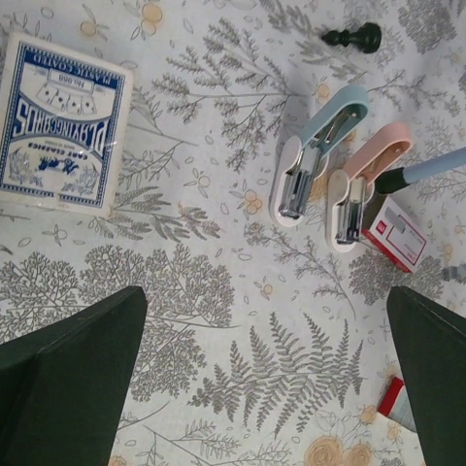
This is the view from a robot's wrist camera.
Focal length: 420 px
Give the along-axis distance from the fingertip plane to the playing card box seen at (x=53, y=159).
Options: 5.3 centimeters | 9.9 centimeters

9.9 centimeters

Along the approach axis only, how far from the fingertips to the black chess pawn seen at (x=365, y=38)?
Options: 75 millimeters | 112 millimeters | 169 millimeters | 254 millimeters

254 millimeters

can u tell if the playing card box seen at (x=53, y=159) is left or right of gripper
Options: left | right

left

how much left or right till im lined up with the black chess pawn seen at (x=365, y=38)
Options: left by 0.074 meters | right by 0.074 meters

right by 0.074 meters

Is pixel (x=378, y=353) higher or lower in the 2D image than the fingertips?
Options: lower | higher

lower

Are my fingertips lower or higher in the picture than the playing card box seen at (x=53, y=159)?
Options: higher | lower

lower

